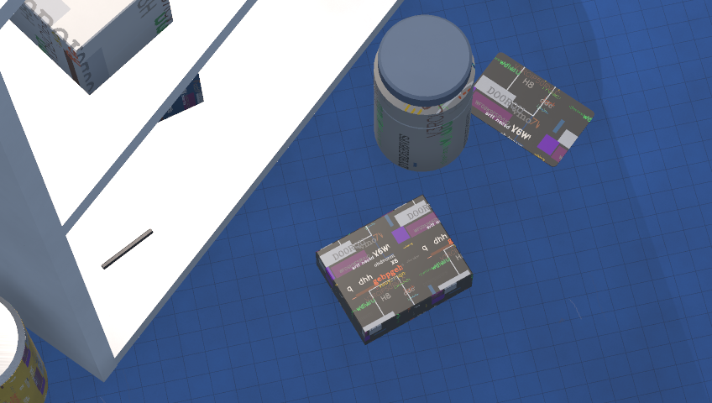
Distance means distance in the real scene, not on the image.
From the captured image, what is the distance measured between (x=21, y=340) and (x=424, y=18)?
34.7 cm

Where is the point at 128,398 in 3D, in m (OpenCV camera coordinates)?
(-0.159, 0.138, 1.464)

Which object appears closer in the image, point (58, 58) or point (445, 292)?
point (58, 58)

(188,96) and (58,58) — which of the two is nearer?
(58,58)

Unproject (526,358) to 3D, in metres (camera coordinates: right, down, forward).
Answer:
(0.120, 0.110, 1.472)

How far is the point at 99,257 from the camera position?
1.486 m

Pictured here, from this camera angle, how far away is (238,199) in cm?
150.1

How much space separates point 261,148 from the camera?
59.66 inches

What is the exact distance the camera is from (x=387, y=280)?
4.802 ft

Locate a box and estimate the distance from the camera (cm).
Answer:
(394, 269), 146.7 cm

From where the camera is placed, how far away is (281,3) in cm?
155.8

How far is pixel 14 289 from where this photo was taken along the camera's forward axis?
4.553 ft

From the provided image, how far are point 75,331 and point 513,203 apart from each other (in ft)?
1.114

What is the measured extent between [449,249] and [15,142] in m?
0.462

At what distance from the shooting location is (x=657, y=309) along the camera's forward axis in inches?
58.43

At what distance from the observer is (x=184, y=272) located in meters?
1.486

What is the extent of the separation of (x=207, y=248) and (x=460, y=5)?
0.268 meters
